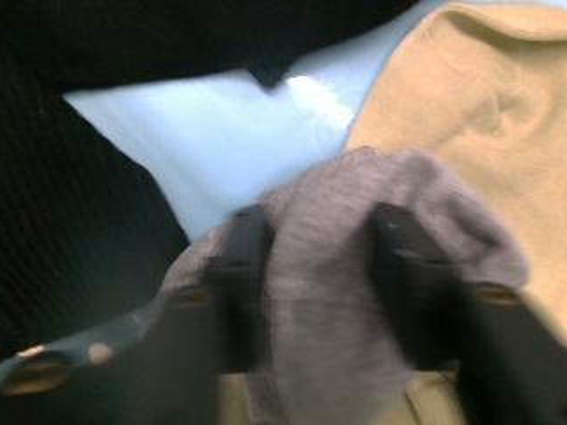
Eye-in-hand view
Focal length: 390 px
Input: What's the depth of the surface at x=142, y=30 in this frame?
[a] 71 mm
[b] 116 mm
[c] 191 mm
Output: b
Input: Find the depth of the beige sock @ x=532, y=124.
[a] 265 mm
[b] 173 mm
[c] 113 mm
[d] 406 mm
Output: c
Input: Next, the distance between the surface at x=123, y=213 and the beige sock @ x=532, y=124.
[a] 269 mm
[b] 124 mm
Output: b
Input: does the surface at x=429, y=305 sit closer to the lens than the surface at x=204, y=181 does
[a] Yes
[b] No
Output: a
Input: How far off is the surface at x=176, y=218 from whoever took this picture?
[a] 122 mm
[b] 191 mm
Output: a
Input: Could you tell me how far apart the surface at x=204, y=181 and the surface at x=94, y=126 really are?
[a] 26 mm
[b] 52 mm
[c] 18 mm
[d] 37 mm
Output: d
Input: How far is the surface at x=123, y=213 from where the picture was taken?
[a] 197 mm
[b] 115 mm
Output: b
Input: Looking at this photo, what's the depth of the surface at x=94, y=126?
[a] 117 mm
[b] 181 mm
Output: a
